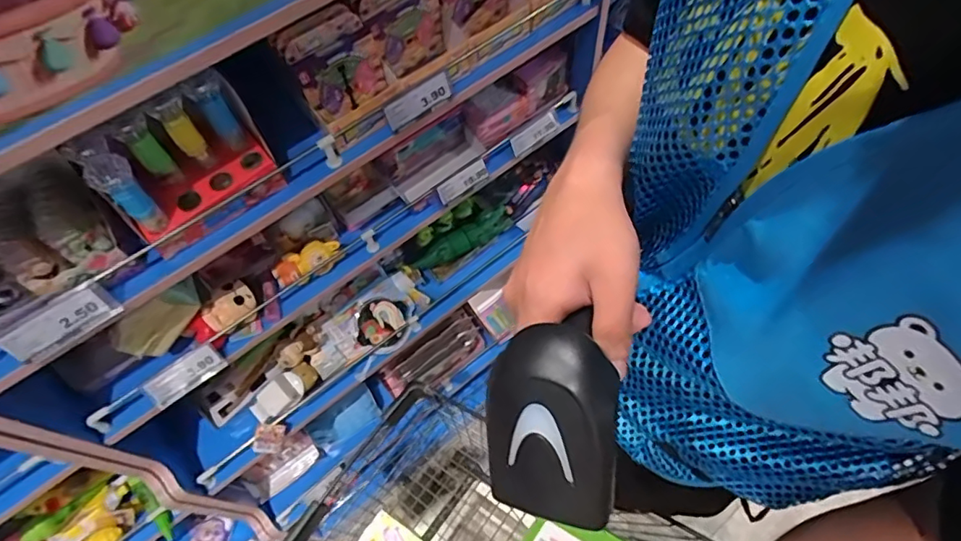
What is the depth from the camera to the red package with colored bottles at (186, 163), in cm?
55.6
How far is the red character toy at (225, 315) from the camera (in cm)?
72.6
